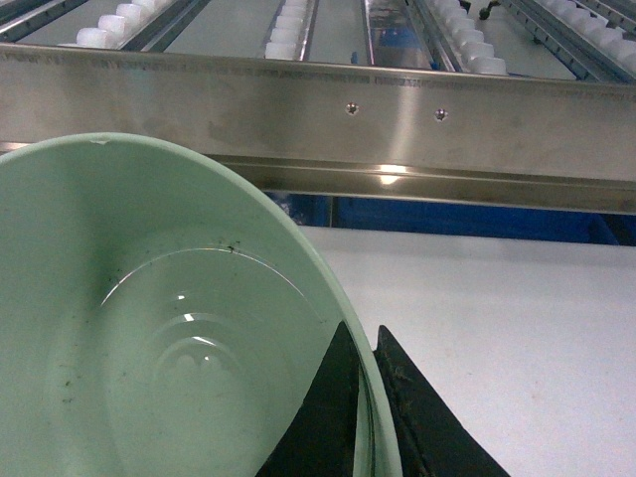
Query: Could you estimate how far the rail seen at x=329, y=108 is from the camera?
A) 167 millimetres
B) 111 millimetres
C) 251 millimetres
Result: C
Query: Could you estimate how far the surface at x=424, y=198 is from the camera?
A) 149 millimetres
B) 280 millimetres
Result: B
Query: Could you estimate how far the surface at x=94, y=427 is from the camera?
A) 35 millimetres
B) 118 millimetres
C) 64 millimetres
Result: B
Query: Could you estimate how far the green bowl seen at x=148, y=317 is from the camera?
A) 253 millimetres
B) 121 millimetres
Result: B
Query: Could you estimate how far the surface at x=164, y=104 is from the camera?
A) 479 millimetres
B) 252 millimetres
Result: B
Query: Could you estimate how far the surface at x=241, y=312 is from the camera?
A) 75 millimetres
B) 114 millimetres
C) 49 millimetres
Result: B
